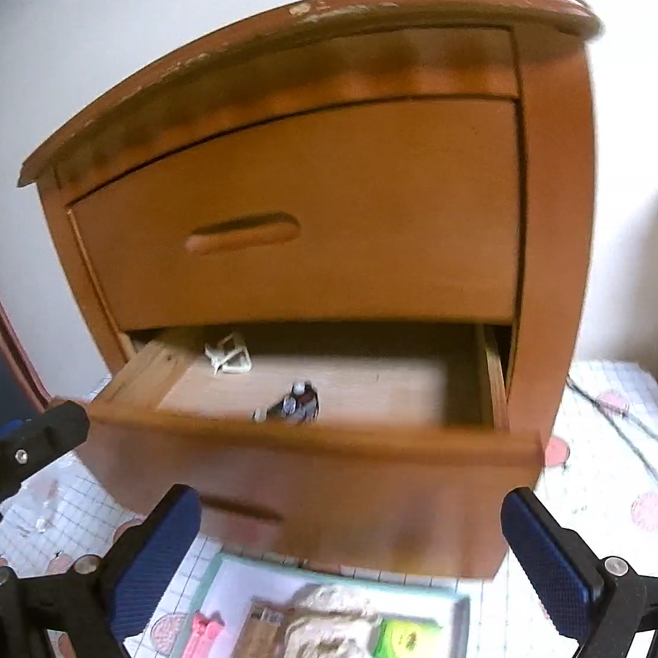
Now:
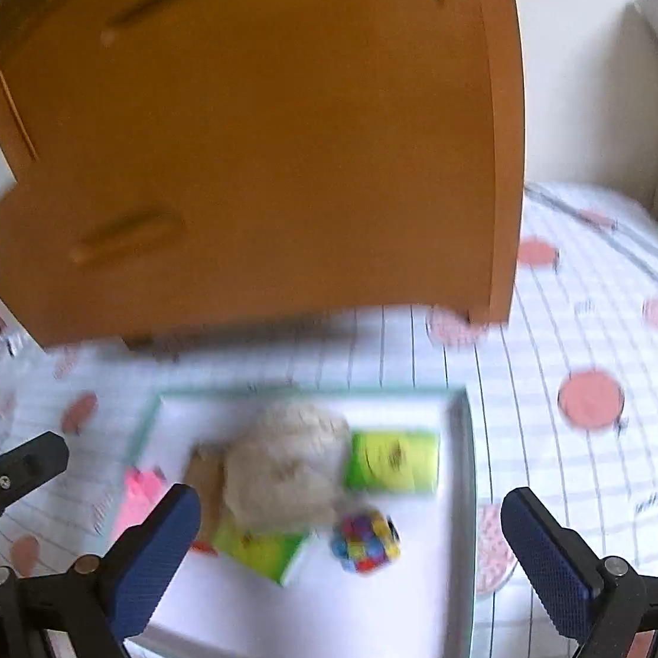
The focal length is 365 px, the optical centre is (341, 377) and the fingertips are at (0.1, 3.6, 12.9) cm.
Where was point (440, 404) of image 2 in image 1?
[449, 599]
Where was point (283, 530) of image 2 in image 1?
out of view
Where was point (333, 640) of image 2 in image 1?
out of view
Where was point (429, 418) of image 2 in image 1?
[439, 611]
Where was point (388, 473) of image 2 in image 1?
[404, 652]
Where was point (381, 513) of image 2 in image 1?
out of view
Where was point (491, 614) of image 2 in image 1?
out of view
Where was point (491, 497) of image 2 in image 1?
out of view
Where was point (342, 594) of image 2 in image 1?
out of view
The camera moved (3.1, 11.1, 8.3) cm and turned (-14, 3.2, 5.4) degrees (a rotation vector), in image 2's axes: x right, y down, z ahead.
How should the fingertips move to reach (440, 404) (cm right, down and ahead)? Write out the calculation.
Match in image 1: (449, 599)
Lens distortion: too large to triangulate
Estimated depth ≈ 25.9 cm
Right of the camera ≈ 7.2 cm
Down from the camera ≈ 2.0 cm
Offset = (right, down, depth) - fingertips = (7.2, 2.0, 25.9) - (0.1, 3.6, 12.9) = (7.1, -1.6, 13.0) cm
Is that point where the fingertips would close? no
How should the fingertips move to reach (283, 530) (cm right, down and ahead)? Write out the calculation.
Match in image 1: out of view, so can't triangulate
Estimated depth ≈ 21.3 cm
Right of the camera ≈ -3.7 cm
Down from the camera ≈ 9.6 cm
Offset = (right, down, depth) - fingertips = (-3.7, 9.6, 21.3) - (0.1, 3.6, 12.9) = (-3.8, 6.0, 8.4) cm
Is that point where the fingertips would close? no
